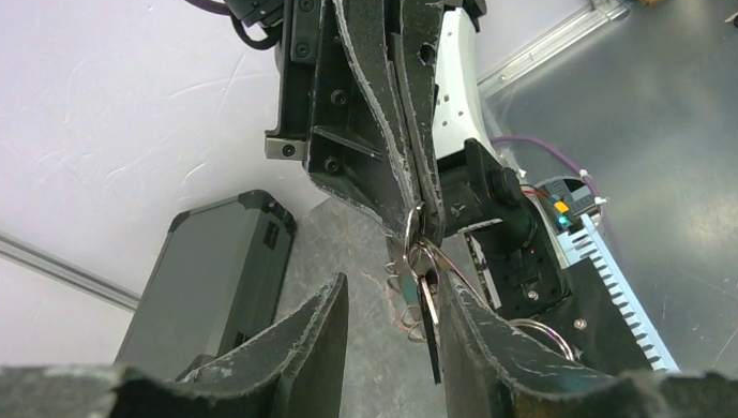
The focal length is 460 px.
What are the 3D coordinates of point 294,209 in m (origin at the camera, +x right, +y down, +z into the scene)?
(-0.136, 0.002, 0.864)

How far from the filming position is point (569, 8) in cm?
65.2

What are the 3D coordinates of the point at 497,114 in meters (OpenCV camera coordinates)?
(0.183, -0.134, 0.651)

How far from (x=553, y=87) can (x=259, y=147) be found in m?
0.455

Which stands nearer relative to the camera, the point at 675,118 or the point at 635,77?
the point at 675,118

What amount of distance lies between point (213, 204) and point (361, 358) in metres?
0.394

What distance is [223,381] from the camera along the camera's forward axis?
70 mm

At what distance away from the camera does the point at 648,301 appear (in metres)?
0.390

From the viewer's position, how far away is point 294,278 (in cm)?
73.3

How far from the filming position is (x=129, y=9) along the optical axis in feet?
1.992

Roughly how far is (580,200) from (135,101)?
619 millimetres

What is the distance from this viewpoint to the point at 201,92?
2.272ft

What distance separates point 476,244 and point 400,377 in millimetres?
177

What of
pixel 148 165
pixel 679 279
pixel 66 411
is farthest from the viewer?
pixel 148 165

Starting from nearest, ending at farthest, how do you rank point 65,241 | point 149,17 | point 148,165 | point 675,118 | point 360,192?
1. point 360,192
2. point 675,118
3. point 149,17
4. point 148,165
5. point 65,241

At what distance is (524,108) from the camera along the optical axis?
621mm

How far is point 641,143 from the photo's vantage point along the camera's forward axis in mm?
480

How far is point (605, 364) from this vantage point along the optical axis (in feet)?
1.253

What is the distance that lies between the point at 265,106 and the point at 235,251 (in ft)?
0.728

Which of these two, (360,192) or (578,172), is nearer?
(360,192)

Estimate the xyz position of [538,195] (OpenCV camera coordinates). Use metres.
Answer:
(0.197, -0.015, 0.527)

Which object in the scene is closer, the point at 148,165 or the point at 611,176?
the point at 611,176

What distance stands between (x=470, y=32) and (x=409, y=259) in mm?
439
